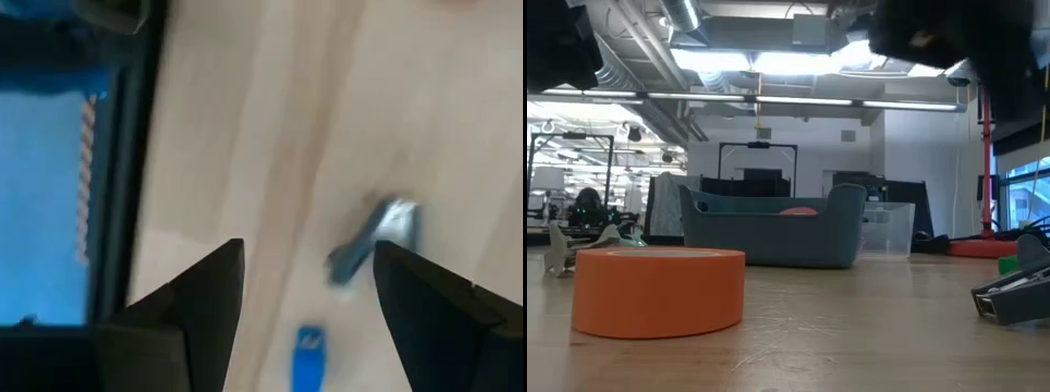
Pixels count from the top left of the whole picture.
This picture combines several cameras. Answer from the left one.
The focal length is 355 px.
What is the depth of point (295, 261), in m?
0.200
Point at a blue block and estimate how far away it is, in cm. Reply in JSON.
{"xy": [307, 354], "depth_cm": 19.5}
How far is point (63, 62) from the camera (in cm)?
18.7
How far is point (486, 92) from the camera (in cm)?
16.4
